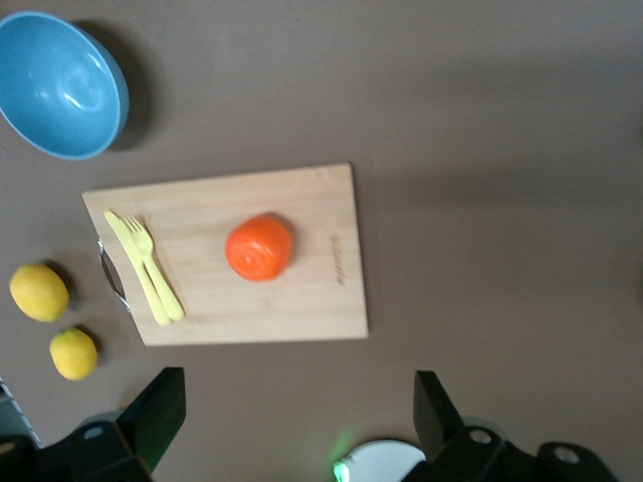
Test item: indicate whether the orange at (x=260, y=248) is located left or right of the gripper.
left
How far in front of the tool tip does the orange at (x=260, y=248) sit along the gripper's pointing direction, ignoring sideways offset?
256 millimeters
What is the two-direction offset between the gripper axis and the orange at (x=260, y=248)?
58 millimeters to the left, 37 millimeters up
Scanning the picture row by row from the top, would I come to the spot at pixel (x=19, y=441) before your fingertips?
no
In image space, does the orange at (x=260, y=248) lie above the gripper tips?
yes
